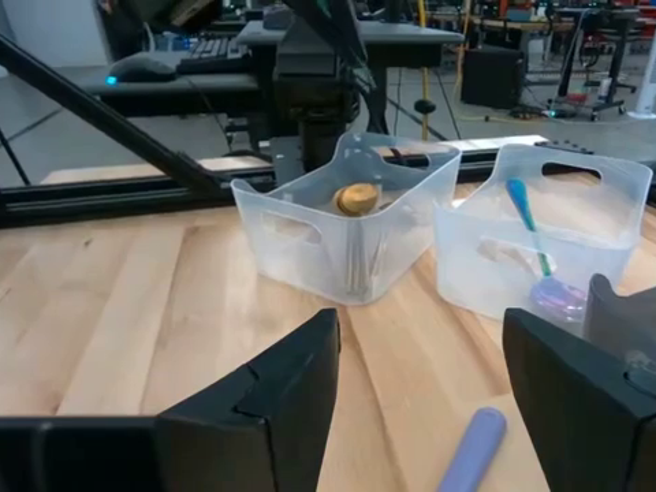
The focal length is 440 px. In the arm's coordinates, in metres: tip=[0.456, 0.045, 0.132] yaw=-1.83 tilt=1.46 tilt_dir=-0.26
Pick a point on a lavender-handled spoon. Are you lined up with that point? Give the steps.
Lavender-handled spoon: at (472, 444)
Going straight down, the gripper lands: below the picture
Offset right in the picture ≈ 0.036 m
Offset up in the picture ≈ 0.073 m
Picture right, in the arm's axes = (cos(yaw), sin(yaw)) = (cos(-1.83), sin(-1.83)) = (-0.256, -0.967)
Picture up, in the arm's axes = (-sin(yaw), cos(yaw)) = (0.967, -0.256)
Move = offset right × picture right + offset up × picture up = 0.036 × (-0.256, -0.967) + 0.073 × (0.967, -0.256) = (0.061, -0.053) m
Goal = tip + move = (0.456, 0.045) + (0.061, -0.053) = (0.517, -0.008) m
Length of the move = √(0.061² + (-0.053)²) = 0.081 m
Lined up (within 0.02 m)? 0.081 ≥ 0.02, so no
